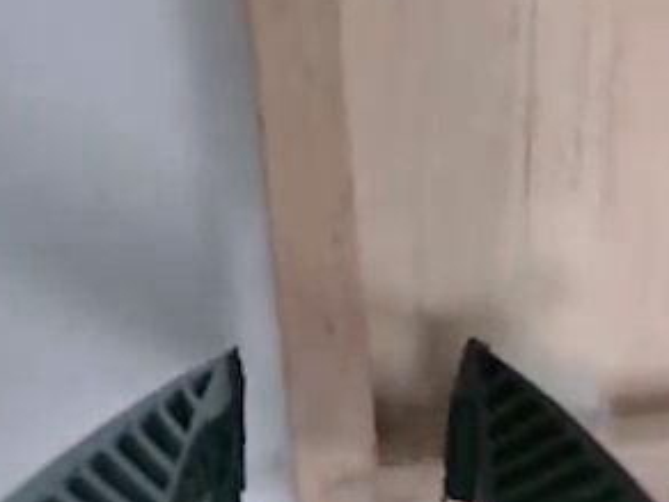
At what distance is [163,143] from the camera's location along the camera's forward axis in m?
0.122

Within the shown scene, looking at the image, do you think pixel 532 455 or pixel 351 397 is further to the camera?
pixel 351 397

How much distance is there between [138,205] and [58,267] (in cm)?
1.2

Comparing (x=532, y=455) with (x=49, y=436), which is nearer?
(x=532, y=455)

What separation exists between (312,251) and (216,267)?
0.50 inches

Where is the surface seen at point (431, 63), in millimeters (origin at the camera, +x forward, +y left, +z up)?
(122, -12, 22)

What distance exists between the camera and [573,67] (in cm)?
12.4

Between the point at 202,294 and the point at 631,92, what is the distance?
5.7 cm

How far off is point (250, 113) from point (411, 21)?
0.85 inches

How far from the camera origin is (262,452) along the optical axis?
0.133 m

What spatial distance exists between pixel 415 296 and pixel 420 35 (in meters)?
0.032

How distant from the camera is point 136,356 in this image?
128mm

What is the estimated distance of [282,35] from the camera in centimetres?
11.5

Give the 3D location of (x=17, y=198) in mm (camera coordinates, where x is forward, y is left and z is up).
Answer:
(122, 38, 6)

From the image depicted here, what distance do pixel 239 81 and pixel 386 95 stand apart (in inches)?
0.69

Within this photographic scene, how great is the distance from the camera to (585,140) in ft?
0.414

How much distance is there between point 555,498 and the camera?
101mm

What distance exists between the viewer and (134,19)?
118 millimetres

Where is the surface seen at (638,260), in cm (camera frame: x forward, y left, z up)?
(13.0, -3.8, -0.1)

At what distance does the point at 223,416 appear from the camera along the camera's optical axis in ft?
0.369
